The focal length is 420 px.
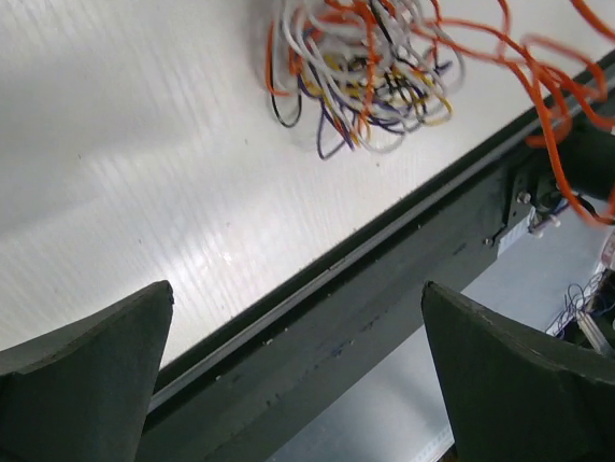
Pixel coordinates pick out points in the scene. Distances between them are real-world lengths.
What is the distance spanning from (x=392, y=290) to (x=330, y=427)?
153mm

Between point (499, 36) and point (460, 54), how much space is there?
0.04 metres

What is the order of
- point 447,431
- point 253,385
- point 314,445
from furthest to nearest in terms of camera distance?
point 447,431, point 314,445, point 253,385

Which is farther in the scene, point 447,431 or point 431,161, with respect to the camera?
point 447,431

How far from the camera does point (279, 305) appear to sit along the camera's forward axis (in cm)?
27.8

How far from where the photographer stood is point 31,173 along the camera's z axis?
15.3cm

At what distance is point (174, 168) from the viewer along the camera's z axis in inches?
7.38

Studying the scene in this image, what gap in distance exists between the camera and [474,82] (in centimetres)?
30.1

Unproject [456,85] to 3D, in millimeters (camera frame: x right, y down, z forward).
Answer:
(101, -98, 289)

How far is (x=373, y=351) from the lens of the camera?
0.38 metres

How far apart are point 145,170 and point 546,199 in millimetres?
412

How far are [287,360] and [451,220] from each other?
0.18 meters

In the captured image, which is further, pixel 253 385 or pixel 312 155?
pixel 253 385

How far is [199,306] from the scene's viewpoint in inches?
9.18

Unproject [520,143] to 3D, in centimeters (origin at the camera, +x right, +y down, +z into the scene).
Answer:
(19.4, -7.9, 38.6)

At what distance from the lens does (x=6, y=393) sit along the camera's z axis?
65 millimetres

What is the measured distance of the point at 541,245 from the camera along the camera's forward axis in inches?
21.46

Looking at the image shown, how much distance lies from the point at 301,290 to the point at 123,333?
184mm

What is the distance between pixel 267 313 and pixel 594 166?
1.134ft

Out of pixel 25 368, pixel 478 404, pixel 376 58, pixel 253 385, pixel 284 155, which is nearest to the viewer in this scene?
pixel 25 368

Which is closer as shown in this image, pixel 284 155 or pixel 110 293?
pixel 110 293

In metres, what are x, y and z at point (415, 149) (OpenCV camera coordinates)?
(0.074, -0.056, 0.293)

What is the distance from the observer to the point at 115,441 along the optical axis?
0.10m
